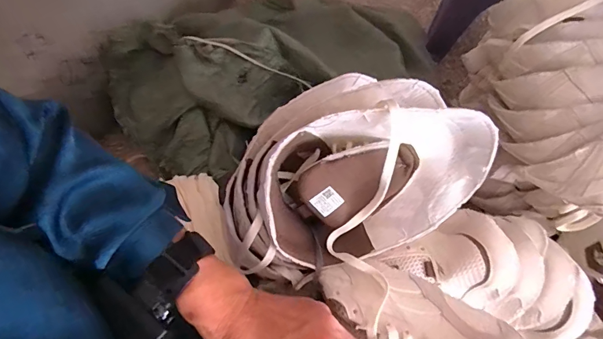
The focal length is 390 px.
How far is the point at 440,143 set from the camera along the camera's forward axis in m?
0.340

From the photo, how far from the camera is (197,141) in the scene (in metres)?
0.750

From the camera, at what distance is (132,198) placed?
290mm

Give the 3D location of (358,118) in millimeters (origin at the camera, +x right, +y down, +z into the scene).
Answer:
(46, -41, 315)

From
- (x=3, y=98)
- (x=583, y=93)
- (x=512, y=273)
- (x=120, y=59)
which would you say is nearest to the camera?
(x=3, y=98)

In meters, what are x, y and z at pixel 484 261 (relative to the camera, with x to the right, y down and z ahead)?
(0.175, 0.088, 0.370)

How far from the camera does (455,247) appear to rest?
0.391 meters

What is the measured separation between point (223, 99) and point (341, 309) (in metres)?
0.530

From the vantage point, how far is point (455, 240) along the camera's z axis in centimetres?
39.4

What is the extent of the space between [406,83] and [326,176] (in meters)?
0.111

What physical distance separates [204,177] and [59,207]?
229mm

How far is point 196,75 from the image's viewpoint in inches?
28.93

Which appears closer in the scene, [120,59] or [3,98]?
[3,98]

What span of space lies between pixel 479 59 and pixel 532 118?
14.4 cm

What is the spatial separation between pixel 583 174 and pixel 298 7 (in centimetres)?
66.0

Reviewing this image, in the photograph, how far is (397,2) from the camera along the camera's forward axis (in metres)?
1.181

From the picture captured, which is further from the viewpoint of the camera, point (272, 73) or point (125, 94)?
point (125, 94)

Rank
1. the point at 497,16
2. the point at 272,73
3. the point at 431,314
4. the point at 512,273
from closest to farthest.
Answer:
the point at 431,314 → the point at 512,273 → the point at 497,16 → the point at 272,73

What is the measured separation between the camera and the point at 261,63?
747 millimetres

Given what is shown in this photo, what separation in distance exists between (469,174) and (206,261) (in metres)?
0.233

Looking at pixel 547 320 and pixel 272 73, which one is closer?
pixel 547 320

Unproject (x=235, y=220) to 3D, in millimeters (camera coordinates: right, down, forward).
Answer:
(-65, 50, 381)

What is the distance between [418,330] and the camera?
325 millimetres
